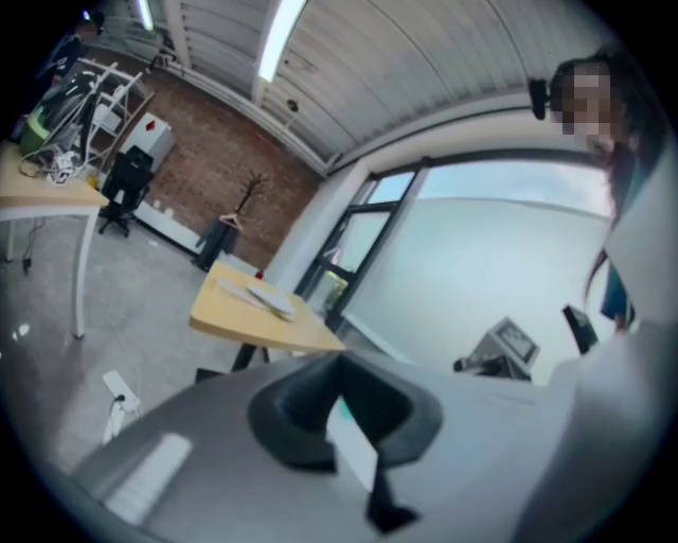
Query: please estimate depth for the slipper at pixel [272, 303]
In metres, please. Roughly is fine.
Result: 0.6 meters
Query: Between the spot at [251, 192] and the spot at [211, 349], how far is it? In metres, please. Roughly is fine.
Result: 2.3 meters
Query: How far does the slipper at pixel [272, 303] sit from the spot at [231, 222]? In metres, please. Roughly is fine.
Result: 2.3 meters
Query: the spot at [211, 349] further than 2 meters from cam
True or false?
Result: false
